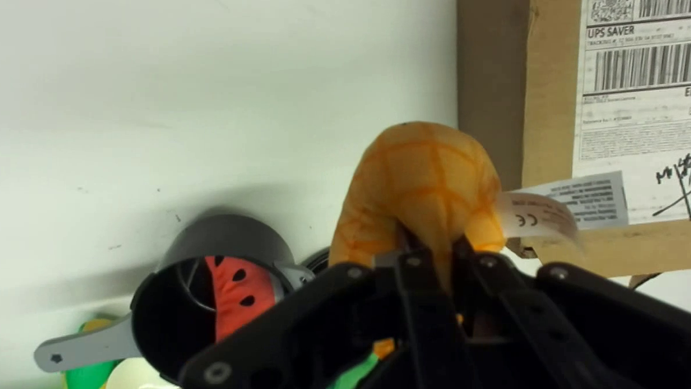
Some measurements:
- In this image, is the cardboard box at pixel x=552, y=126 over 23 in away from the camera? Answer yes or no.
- no
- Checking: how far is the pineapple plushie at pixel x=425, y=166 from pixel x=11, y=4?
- 12.3 in
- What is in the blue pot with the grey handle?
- The pot is black, not blue, and it holds a red item with black spots.
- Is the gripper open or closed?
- Closed on a soft toy
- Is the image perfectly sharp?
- No, it looks somewhat soft and grainy.
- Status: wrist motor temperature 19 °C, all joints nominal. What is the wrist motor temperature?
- The wrist motor temperature is 19 °C.
